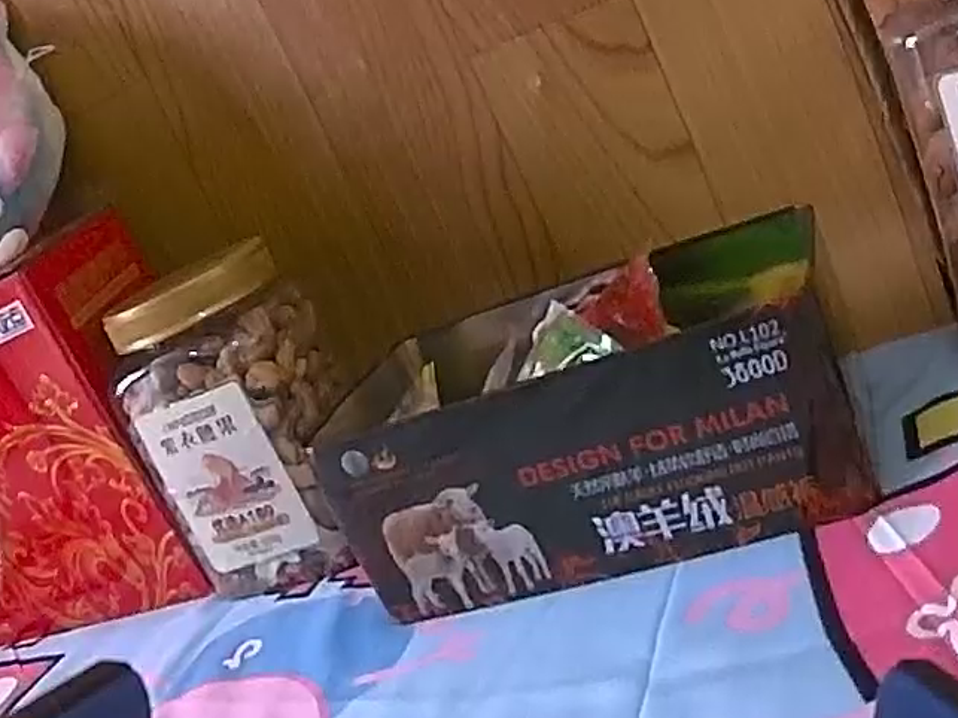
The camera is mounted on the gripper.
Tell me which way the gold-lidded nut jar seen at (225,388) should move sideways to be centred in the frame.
right
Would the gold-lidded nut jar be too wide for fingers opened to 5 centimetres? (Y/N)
Y
